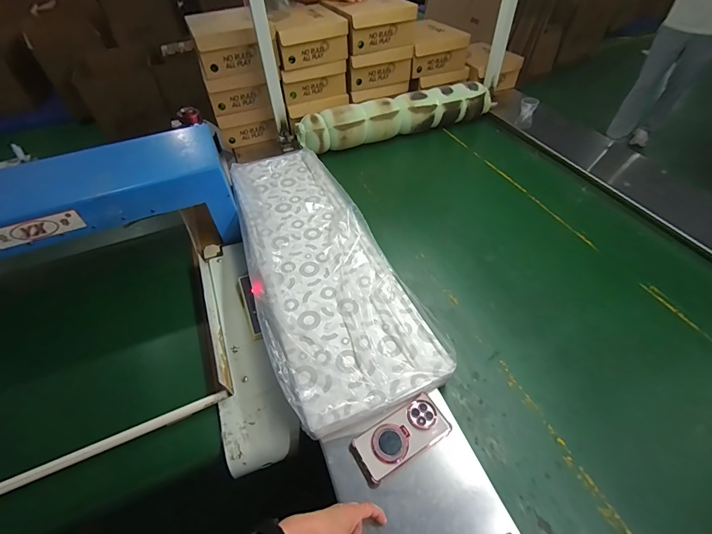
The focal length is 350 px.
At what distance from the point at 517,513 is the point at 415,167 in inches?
40.14

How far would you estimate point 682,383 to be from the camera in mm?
720

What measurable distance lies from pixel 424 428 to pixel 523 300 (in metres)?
0.419

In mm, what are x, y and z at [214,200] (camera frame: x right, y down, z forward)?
(-389, -181, 950)

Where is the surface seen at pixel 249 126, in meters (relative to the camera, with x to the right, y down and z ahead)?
(-0.388, -0.511, 1.262)

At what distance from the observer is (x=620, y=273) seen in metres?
0.866

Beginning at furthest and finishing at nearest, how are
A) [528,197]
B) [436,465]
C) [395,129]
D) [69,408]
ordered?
1. [395,129]
2. [528,197]
3. [69,408]
4. [436,465]

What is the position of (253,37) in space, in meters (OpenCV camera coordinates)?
(-0.327, -0.729, 1.099)

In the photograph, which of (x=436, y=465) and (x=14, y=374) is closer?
(x=436, y=465)

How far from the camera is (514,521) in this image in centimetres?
54.6

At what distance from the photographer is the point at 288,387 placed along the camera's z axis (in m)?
0.627

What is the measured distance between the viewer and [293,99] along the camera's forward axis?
4.101 ft

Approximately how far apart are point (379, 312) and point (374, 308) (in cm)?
1.6

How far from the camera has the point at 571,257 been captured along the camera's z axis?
90.8 cm

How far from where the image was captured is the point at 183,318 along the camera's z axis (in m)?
0.887

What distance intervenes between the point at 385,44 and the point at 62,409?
1.405 m

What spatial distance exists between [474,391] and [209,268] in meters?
0.745

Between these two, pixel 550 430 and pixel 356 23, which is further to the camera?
pixel 356 23

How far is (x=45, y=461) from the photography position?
26.11 inches

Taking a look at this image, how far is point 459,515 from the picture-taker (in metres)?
0.525

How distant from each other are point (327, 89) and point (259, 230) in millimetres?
671

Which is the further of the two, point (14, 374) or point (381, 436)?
point (14, 374)

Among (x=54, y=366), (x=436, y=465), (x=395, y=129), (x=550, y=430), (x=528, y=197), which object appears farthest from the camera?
(x=395, y=129)
